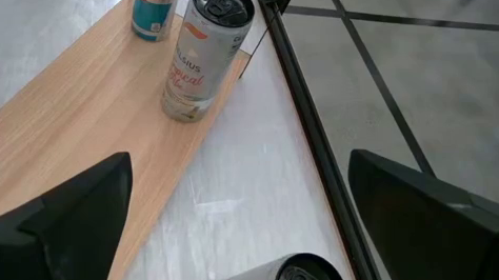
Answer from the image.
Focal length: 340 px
| left or right from the fingertips to the pale silver can located at x=201, y=52 | Left |
| the pale silver can located at x=201, y=52 forward offset from fingertips along the tool axis | 8.1 inches |
